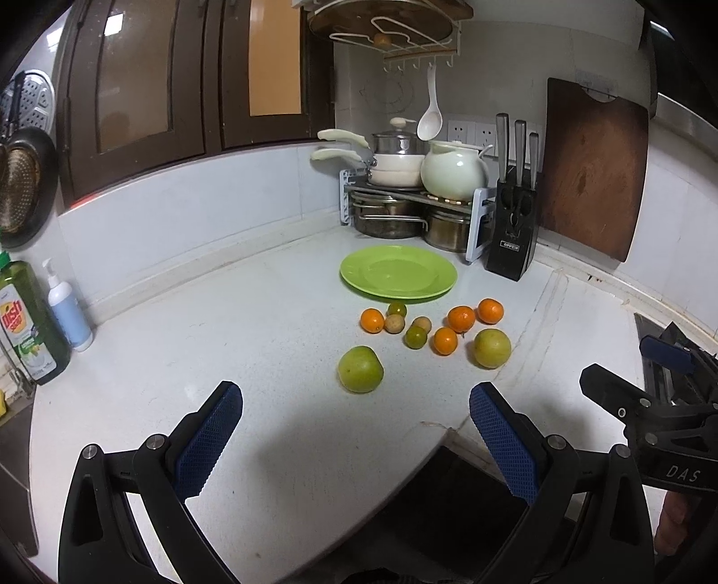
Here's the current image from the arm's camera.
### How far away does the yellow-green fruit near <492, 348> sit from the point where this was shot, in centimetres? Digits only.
30.0

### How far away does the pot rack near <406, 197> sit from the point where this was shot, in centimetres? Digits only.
59.9

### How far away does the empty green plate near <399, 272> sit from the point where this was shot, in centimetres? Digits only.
53.0

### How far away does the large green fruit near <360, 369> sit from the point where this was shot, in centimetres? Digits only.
27.7

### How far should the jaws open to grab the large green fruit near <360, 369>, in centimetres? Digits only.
4.7

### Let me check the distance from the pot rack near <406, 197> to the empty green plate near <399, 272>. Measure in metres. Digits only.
0.199

